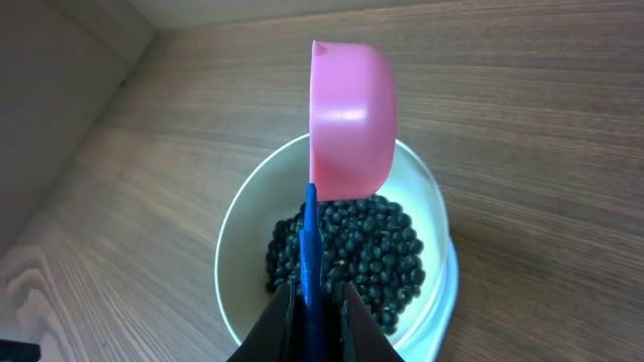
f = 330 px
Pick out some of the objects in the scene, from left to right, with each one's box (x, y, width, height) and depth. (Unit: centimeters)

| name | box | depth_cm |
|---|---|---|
| white bowl | [214, 135, 235, 215] | 27.8 |
| black bead | [360, 245, 14, 17] | 23.7 |
| black bead | [362, 216, 14, 17] | 24.8 |
| black bead | [381, 310, 16, 16] | 22.4 |
| black bead | [396, 288, 15, 16] | 22.7 |
| black bead | [401, 227, 15, 14] | 24.3 |
| black bead | [409, 239, 15, 14] | 23.7 |
| black bead | [410, 267, 16, 19] | 22.8 |

